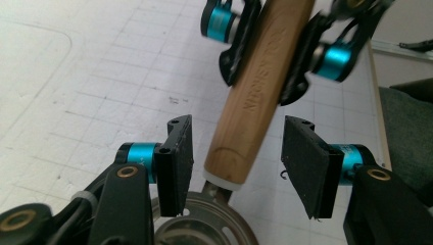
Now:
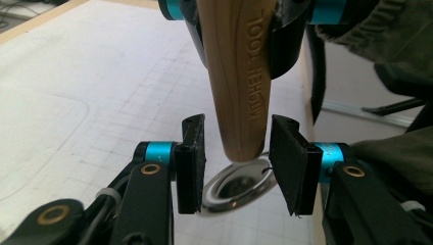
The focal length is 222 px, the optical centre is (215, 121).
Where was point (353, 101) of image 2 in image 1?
[390, 36]
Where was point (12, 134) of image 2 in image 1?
out of view
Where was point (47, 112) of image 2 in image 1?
[18, 49]
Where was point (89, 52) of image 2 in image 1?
out of view
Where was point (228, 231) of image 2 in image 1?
[269, 201]
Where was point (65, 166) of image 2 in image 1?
[47, 119]
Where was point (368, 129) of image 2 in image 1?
[404, 68]
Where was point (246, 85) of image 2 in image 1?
moved
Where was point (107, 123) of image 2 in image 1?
[97, 59]
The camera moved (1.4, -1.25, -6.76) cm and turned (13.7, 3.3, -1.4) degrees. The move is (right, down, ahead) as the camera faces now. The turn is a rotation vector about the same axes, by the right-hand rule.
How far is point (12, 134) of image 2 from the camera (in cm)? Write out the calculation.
Match in image 1: out of view, so can't triangulate
Depth by eye ≈ 24.8 cm
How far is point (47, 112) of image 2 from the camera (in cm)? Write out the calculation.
Match in image 1: (18, 49)
Lens distortion: small
Corrected for the turn = (18, 49) rotated by (-13.7, -3.3, 1.4) degrees = (6, 97)
Shift in x = 6 - 47 = -41 px
Pixels from centre = 6 - 215 = -209 px
Depth = (focal length × move right - pixels from centre × move ahead) / shift = (222 × 1.4 - (-209) × (-6.76)) / (-41) = (310.8 - 1412.84) / (-41) = -1102.04 / (-41) = 26.9 cm
